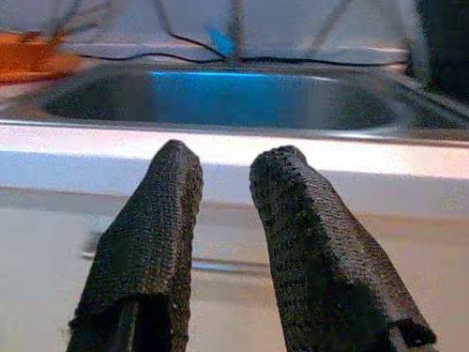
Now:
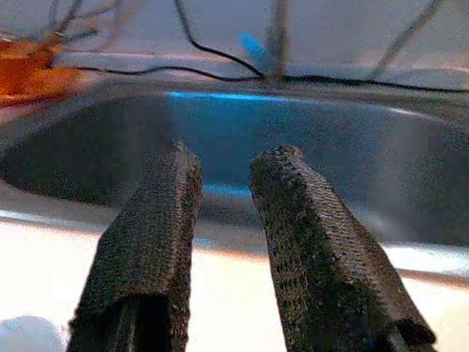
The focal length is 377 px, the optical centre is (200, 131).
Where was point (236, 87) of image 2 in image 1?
[205, 67]
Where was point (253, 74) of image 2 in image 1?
[217, 57]
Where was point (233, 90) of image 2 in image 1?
[202, 68]
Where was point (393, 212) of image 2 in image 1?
hidden
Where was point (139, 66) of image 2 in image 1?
[126, 53]
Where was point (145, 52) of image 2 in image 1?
[132, 41]
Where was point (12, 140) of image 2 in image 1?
[46, 97]
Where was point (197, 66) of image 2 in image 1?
[173, 51]
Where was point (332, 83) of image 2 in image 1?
[279, 61]
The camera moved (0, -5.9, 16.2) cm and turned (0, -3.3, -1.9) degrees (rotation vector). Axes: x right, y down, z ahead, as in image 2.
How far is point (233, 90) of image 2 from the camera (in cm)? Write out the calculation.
Match in image 1: (202, 68)
Lens distortion: small
Corrected for the turn = (202, 68) rotated by (0, 3.3, 1.9) degrees = (226, 68)
Parallax in y = 68 - 90 = -22 px
Pixels from centre = 68 - 131 = -63 px
Depth = (focal length × move down - pixels from centre × move ahead) / parallax = (377 × (-5.9) - (-63) × 16.2) / (-22) = (-2224.3 - (-1020.6)) / (-22) = -1203.7 / (-22) = 54.7 cm
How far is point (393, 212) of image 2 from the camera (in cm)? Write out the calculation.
Match in image 1: hidden, so can't triangulate
Depth ≈ 47.8 cm
